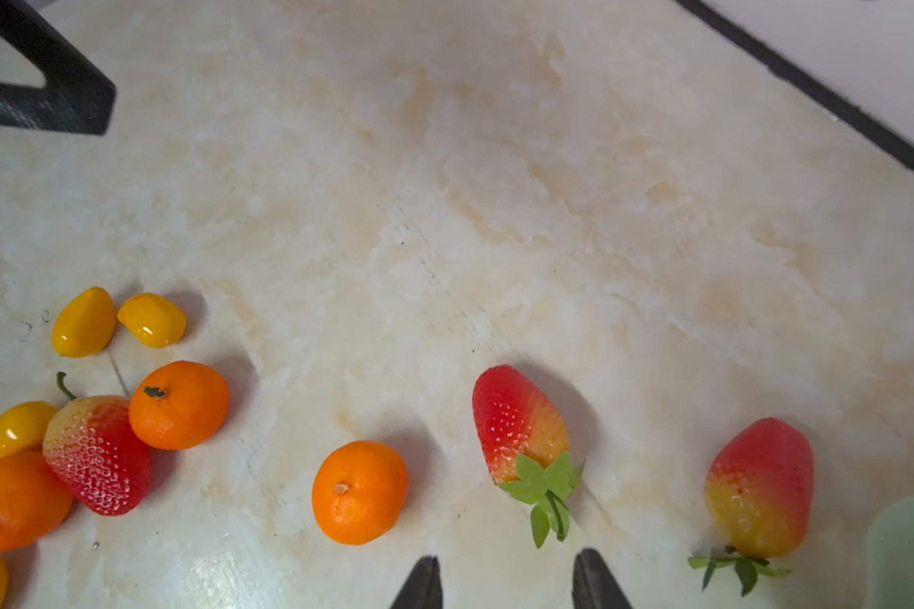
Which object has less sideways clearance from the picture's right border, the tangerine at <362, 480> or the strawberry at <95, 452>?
The tangerine
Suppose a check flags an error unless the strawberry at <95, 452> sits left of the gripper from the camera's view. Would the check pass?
Yes
